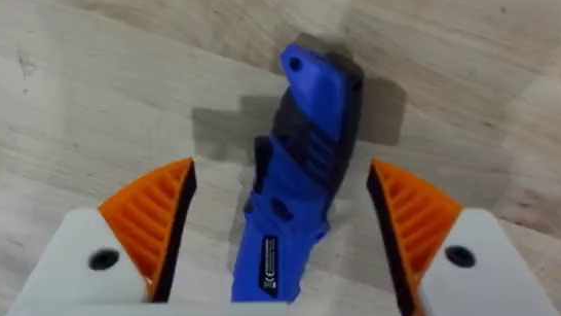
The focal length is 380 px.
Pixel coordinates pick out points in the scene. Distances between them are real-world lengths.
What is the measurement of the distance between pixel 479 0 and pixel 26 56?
0.29 meters

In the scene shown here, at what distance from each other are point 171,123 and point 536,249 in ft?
0.91

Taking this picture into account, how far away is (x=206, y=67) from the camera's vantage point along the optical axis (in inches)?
9.58

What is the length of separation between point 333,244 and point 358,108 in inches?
4.96

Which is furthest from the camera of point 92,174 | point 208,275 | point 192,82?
point 208,275

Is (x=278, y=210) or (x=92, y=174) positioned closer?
(x=278, y=210)

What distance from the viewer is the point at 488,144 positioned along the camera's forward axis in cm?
24.6

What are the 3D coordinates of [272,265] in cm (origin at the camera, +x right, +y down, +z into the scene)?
(-0.5, 7.1, 24.8)

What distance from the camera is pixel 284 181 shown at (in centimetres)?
22.3

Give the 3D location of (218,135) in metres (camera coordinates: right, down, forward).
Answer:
(-0.044, -0.016, 0.262)

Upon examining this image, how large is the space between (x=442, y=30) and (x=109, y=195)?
0.26m

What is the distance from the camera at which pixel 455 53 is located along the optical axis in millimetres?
224

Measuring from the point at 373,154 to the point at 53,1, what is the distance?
22.9 cm

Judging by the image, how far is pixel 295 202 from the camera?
0.738ft

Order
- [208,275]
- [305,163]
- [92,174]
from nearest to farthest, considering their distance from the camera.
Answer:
[305,163], [92,174], [208,275]

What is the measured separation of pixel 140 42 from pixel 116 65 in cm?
2.4

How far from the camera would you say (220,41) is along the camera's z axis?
23.6cm

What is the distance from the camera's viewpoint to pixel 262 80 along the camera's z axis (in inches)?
9.51

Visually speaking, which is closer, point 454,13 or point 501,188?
point 454,13

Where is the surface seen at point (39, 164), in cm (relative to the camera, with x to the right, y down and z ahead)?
(-18.8, 0.5, 28.9)

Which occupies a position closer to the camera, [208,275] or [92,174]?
[92,174]

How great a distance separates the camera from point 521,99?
9.15 inches

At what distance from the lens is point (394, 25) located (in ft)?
0.72
